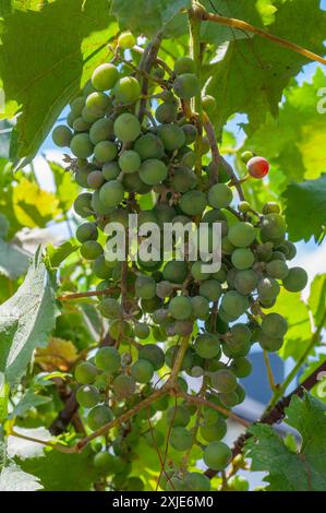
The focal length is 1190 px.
(1) I'm curious how wide the unripe green grape @ 149,146 is. Report lengths in centimetres.
Solution: Maybe 1.3 centimetres.
(2) How far from the camera would you say the unripe green grape @ 149,146 is (centimetres)?
Solution: Its depth is about 55.3 centimetres.
(3) Tell me the actual length of the grape bunch. Report lengths in centimetres.
Solution: Somewhere around 22.1 centimetres.
(4) is the grape bunch thinner than 7 centimetres across
True or false?
Solution: false
(5) I want to know how far the grape bunch is from the camera. Report lengths in centimetres.
Solution: About 56.2 centimetres.
